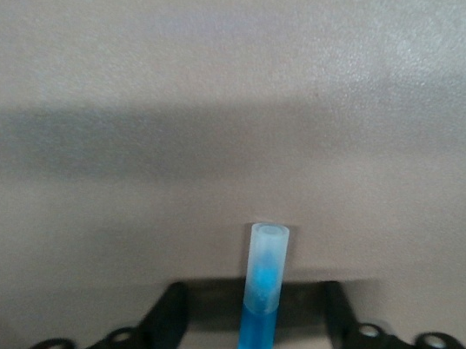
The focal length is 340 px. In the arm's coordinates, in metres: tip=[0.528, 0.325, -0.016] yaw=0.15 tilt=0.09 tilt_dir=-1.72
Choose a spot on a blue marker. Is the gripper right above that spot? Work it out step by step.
Blue marker: at (262, 312)
Going straight down, the gripper lands at: (255, 295)
Gap right in the image ≈ 0.005 m
Gap up in the image ≈ 0.009 m, ignoring height (the point only appears below the landing spot because of the viewpoint)
Image right, in the arm's axes = (cos(yaw), sin(yaw)) = (cos(0.15), sin(0.15)) = (0.989, 0.149)
Image up, in the arm's axes = (-sin(yaw), cos(yaw)) = (-0.149, 0.989)
Move = gap right × image right + gap up × image up = 0.005 × (0.989, 0.149) + 0.009 × (-0.149, 0.989) = (0.004, 0.010) m
Goal = tip + move = (0.528, 0.325) + (0.004, 0.010) = (0.532, 0.335) m
Distance to move = √(0.004² + 0.010²) = 0.011 m
Lined up (within 0.02 m)? 0.011 < 0.02, so yes
